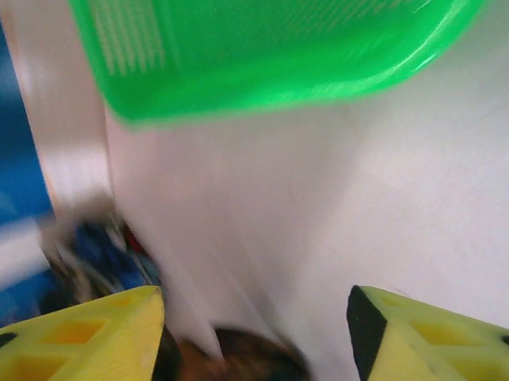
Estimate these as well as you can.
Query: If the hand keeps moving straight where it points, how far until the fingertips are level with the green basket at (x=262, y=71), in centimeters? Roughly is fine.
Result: Still 25 centimeters.
